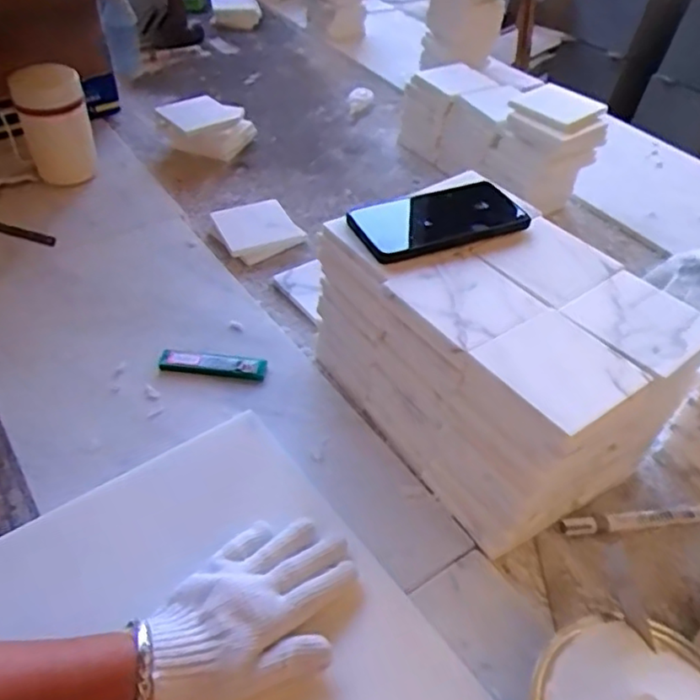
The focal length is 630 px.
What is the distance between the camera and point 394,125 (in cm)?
120.4

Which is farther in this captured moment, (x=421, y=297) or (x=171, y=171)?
(x=171, y=171)

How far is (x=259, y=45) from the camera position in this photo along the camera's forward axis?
1.441 meters

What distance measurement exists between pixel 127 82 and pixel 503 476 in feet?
3.811

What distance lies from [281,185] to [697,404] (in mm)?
656

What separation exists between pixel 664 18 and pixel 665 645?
98.70 inches

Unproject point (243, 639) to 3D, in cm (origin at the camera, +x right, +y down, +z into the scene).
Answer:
(-7.5, 20.3, 43.8)

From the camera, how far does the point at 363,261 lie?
0.567 meters

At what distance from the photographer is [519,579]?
544mm

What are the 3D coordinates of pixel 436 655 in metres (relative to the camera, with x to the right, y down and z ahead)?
(0.066, 0.235, 0.482)

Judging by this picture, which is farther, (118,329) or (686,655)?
(118,329)

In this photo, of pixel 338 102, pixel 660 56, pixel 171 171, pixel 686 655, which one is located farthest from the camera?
pixel 660 56

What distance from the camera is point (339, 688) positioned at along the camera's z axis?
1.487 ft

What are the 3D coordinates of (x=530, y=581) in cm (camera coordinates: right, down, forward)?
(15.6, 20.0, 54.4)

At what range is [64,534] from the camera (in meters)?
0.535

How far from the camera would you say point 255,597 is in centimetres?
45.8

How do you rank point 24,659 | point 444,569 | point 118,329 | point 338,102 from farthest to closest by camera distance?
point 338,102
point 118,329
point 444,569
point 24,659

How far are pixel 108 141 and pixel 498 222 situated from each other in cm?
73.9

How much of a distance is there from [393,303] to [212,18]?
4.134 ft

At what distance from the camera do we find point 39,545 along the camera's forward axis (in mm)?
527

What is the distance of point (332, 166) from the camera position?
103.5 cm

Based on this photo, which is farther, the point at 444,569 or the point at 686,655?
the point at 444,569

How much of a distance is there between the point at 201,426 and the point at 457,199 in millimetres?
340
